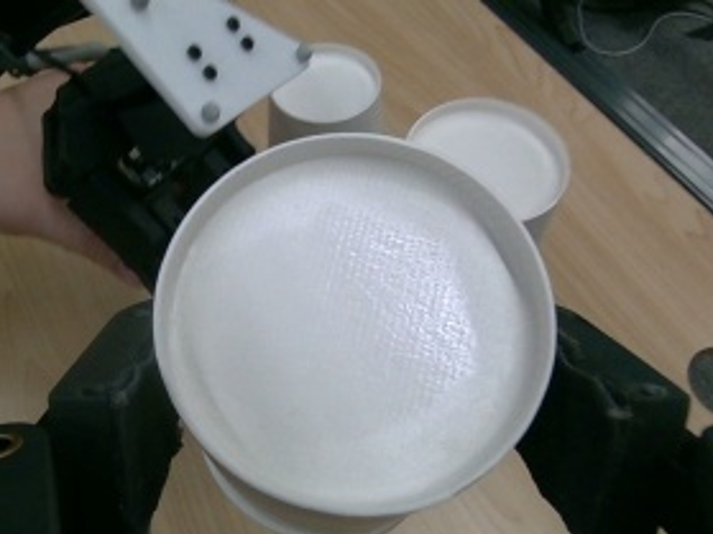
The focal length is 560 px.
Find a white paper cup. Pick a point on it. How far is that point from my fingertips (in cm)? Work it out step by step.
Where the fingertips would meet: at (338, 348), depth ≈ 11.2 cm
White paper cup: at (353, 315), depth ≈ 8.2 cm
Ahead = object depth − fingertip depth = 8.2 − 11.2 = -3.0 cm
Right of the fingertips ≈ 0.0 cm
Down from the fingertips ≈ -0.7 cm
Distance = √(ahead² + right² + down²) = √((-3.0)² + 0.0² + (-0.7)²) = 3.1 cm
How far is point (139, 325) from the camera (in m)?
0.087
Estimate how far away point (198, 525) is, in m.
0.321
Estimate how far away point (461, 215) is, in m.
0.087
